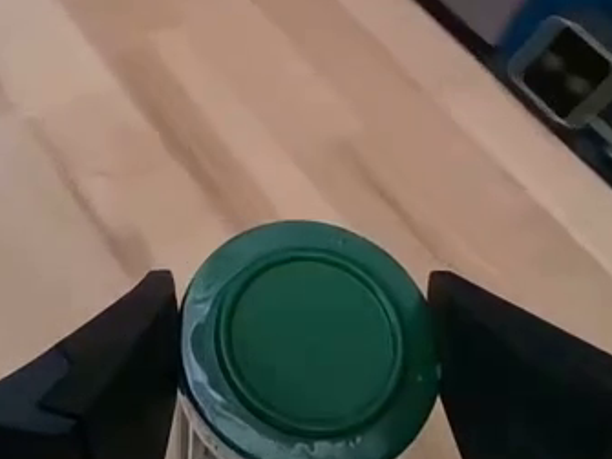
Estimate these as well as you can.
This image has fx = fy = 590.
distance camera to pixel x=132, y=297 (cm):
9.2
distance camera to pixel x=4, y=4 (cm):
28.0
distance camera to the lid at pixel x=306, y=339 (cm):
9.2
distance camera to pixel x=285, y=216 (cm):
26.0
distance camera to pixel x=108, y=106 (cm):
26.5
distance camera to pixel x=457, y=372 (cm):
9.4
